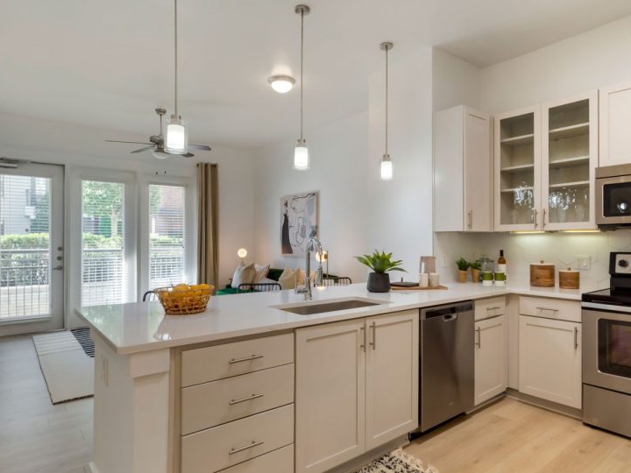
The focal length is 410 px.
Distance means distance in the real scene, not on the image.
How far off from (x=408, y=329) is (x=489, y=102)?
2481mm

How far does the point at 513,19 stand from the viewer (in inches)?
114

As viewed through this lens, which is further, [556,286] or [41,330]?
[41,330]

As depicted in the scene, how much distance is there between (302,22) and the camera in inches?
116

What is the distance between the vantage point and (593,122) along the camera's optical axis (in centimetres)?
277

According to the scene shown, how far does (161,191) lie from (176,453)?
5601mm

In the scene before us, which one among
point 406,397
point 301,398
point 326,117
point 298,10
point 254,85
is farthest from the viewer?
point 326,117

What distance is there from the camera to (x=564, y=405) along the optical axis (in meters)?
2.70

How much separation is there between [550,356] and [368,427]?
1488mm

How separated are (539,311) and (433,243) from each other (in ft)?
3.04

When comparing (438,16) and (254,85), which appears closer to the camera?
(438,16)

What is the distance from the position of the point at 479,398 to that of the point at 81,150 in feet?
19.3

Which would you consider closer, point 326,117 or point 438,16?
point 438,16

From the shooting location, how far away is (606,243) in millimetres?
2917

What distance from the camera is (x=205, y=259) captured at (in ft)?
22.0

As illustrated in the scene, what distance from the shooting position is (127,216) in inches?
249

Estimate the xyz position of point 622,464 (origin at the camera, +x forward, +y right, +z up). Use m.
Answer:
(2.11, 1.67, -1.24)

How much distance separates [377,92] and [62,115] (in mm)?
4106

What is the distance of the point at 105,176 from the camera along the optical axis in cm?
614

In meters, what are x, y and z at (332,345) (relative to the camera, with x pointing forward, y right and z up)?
(2.01, 0.09, -0.54)

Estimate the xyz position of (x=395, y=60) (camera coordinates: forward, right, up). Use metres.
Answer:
(3.58, 0.72, 1.56)

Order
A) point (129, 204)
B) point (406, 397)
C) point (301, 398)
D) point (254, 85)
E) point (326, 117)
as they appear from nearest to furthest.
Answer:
point (301, 398) → point (406, 397) → point (254, 85) → point (326, 117) → point (129, 204)

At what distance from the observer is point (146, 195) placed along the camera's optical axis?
21.2 feet
